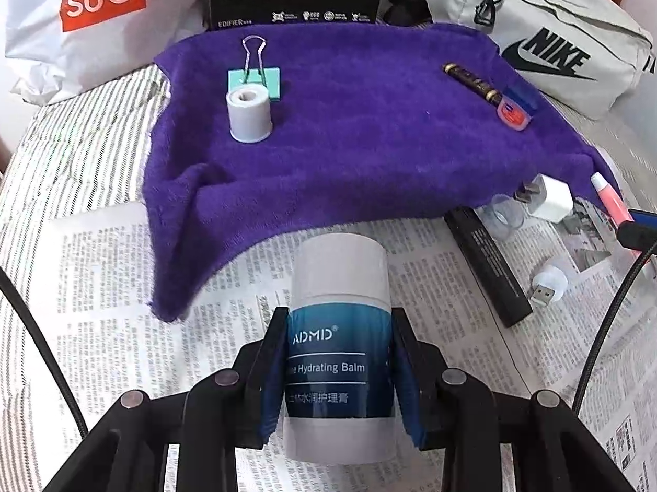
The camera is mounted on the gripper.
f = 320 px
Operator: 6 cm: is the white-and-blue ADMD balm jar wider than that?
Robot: No
